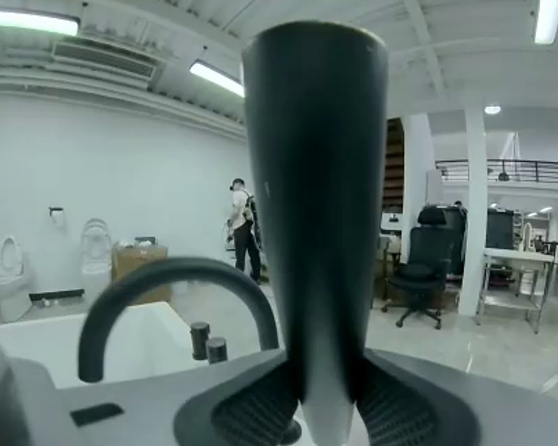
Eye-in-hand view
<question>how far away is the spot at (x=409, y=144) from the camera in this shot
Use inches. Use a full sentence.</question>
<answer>Measured from the camera, the spot at (x=409, y=144) is 106.5in away.</answer>
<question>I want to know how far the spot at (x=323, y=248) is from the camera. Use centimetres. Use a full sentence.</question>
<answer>Looking through the camera, the spot at (x=323, y=248) is about 5.7cm away.</answer>
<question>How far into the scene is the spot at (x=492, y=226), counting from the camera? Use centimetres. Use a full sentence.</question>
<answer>The camera sees the spot at (x=492, y=226) at a depth of 176.2cm.</answer>
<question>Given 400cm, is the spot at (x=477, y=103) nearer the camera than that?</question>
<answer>Yes</answer>
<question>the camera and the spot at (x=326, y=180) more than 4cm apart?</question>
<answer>Yes</answer>
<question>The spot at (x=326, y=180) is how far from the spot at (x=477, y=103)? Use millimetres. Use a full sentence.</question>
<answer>Between the spot at (x=477, y=103) and the spot at (x=326, y=180), the distance is 3263mm.</answer>
